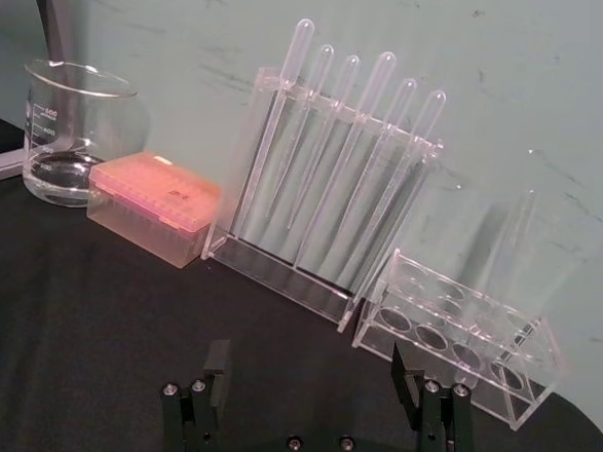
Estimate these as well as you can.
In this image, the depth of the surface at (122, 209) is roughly 37.2 centimetres.
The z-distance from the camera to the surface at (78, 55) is 43.8 centimetres.
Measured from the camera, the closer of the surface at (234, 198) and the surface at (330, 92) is the surface at (330, 92).
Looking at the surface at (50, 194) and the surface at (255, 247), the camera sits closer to the surface at (50, 194).
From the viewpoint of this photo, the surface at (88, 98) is 34.3 centimetres away.
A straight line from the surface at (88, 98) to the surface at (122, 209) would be 10.1 centimetres long.
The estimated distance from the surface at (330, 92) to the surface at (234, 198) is 14.7 centimetres.
